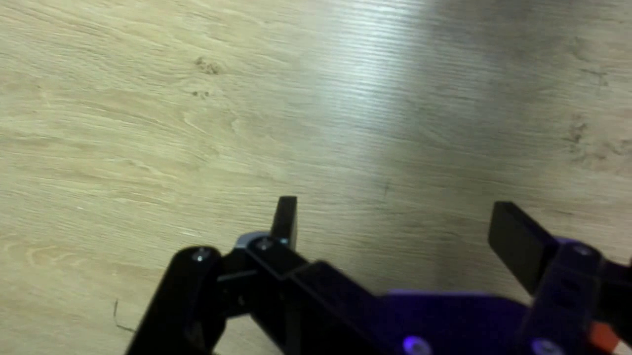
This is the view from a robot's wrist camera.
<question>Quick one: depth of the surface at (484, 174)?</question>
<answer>~12.2in</answer>
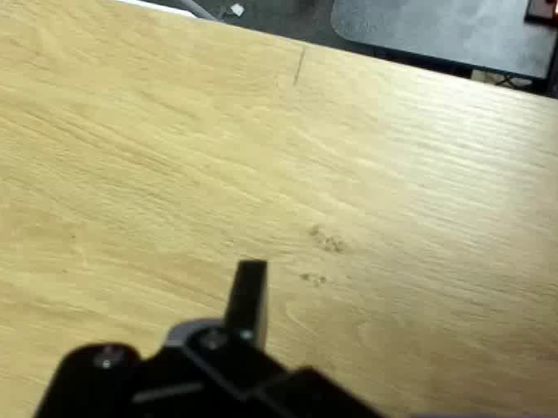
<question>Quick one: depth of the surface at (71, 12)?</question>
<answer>~16.6in</answer>
